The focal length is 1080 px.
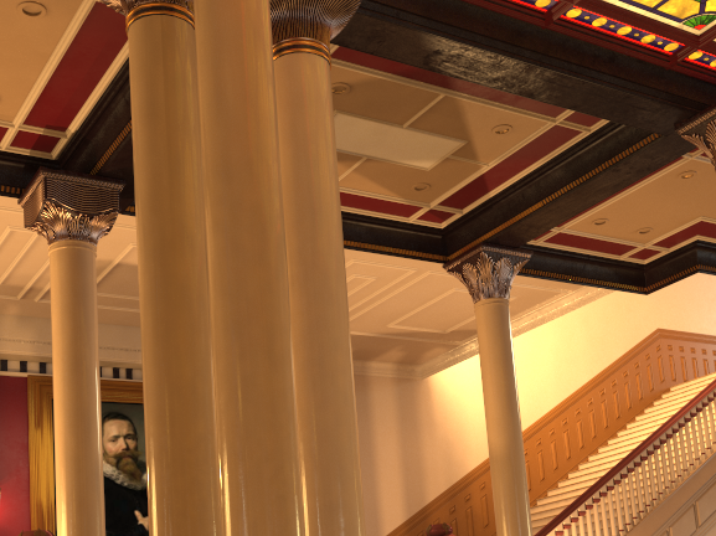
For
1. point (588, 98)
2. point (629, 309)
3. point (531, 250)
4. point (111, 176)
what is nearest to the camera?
point (588, 98)

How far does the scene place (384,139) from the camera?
936 cm

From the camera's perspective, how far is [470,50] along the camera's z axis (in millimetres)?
7603

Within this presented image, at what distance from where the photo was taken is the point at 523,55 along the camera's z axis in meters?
7.78

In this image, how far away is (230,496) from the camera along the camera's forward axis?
4.43 metres

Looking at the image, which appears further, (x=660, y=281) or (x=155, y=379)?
(x=660, y=281)

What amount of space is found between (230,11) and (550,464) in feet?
44.5

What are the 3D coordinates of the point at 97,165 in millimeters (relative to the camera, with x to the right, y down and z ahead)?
(-2044, -768, 8868)

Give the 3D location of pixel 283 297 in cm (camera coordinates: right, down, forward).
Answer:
(-32, 13, 478)

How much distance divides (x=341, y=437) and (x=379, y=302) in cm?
797

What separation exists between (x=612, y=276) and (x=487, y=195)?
276cm

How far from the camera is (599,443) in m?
18.2

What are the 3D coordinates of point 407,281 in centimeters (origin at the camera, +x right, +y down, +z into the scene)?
(59, 16, 1300)

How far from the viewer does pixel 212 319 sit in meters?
4.76

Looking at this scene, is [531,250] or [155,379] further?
[531,250]

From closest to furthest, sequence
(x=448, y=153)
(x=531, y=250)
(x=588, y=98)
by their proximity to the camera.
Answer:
(x=588, y=98), (x=448, y=153), (x=531, y=250)

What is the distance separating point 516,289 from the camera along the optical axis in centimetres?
1362

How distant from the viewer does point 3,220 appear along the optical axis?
1054 centimetres

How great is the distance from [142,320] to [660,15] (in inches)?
176

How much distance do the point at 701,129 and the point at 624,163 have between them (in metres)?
0.87

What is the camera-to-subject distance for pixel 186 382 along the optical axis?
5.29m

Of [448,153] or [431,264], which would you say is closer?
[448,153]

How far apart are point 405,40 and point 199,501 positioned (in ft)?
11.9
